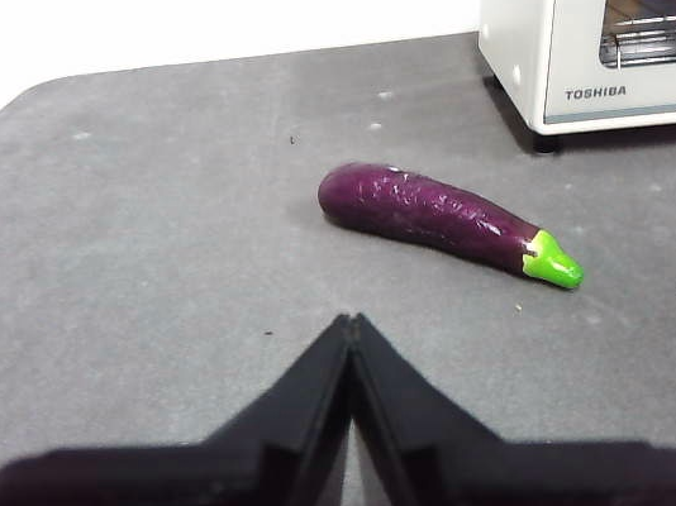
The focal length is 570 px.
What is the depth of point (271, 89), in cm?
63.3
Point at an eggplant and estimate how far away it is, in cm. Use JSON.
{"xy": [393, 203], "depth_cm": 34.9}
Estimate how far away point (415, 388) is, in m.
0.093
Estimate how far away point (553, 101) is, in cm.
40.1
